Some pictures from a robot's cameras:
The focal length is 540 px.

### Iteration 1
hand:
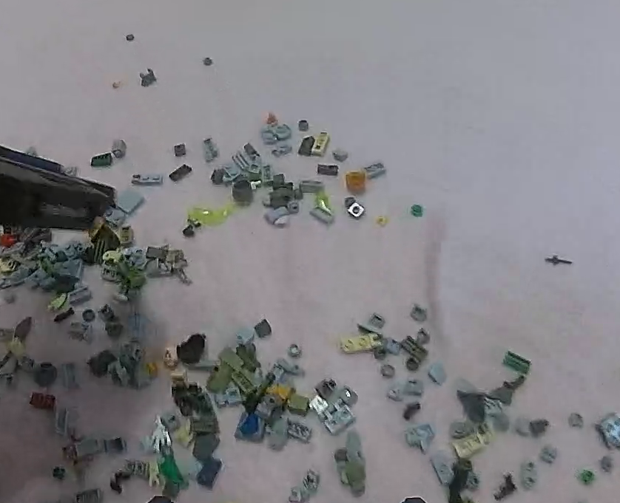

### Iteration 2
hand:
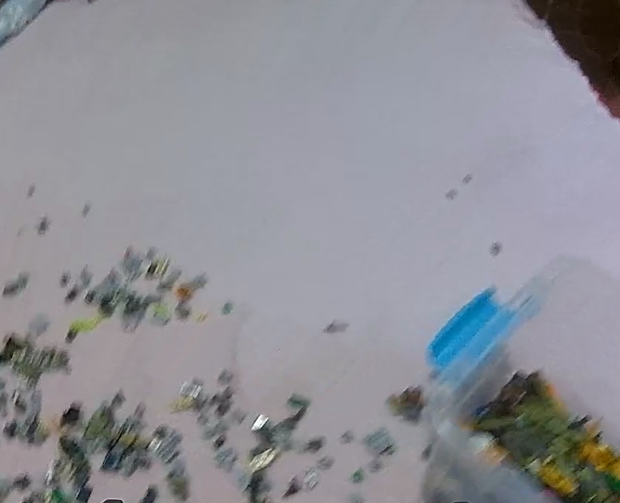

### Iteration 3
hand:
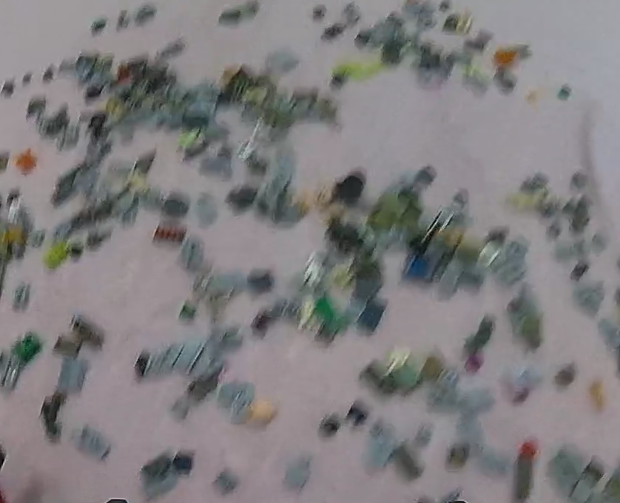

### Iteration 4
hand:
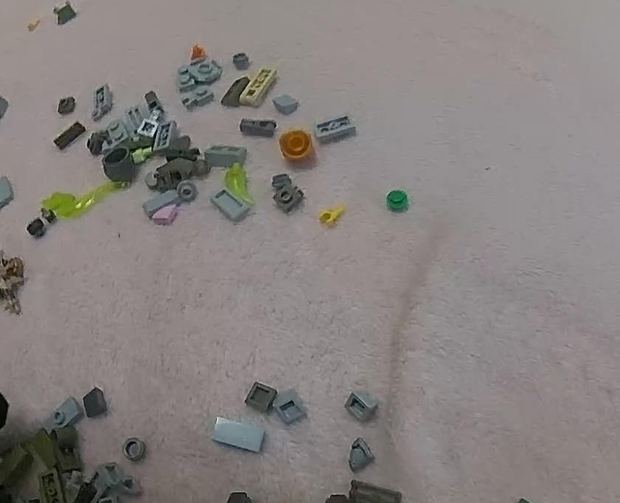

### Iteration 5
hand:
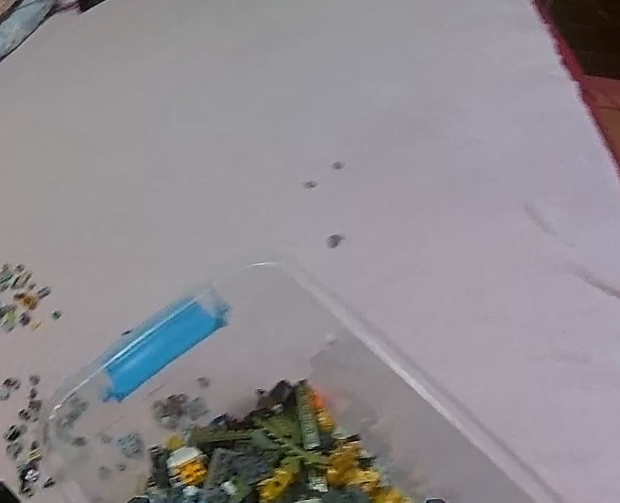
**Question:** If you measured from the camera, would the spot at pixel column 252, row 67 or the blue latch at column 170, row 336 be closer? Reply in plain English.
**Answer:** Going with the blue latch at column 170, row 336.

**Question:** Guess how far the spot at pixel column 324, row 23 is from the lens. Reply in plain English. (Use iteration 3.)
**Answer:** Approximately 38.8 centimeters.

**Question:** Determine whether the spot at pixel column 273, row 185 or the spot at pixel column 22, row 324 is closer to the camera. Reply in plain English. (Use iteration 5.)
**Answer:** The closer one is the spot at pixel column 22, row 324.

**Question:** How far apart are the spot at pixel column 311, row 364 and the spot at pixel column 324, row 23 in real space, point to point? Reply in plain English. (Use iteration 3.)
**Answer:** About 25.9 centimeters, straight-line.

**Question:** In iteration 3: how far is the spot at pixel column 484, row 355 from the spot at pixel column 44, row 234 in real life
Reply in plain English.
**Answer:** About 26.3 centimeters apart.

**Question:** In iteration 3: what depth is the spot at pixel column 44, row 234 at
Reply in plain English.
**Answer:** Somewhere near 31.5 centimeters.

